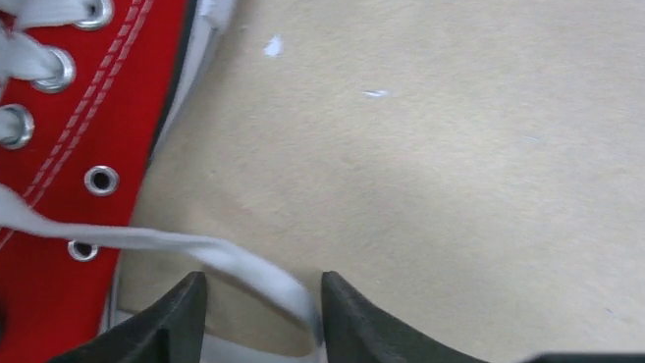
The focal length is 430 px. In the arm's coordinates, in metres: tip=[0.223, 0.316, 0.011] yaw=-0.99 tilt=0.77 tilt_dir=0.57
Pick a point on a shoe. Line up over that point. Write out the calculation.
Shoe: pixel (96, 58)
Where the gripper would land: (263, 280)
Error right in the image ~ -0.043 m
Error up in the image ~ 0.065 m
Image right, in the arm's axes = (cos(yaw), sin(yaw)) = (cos(-0.99), sin(-0.99)) = (0.549, -0.836)
Image up, in the arm's axes = (-sin(yaw), cos(yaw)) = (0.836, 0.549)
Move = error right * image right + error up * image up = -0.043 * (0.549, -0.836) + 0.065 * (0.836, 0.549) = (0.031, 0.072) m
Goal = tip + move = (0.223, 0.316) + (0.031, 0.072) = (0.254, 0.388) m
Distance to move = sqrt(0.031**2 + 0.072**2) = 0.078 m
Lined up to begin with (within 0.02 m)? 0.078 >= 0.02, so no
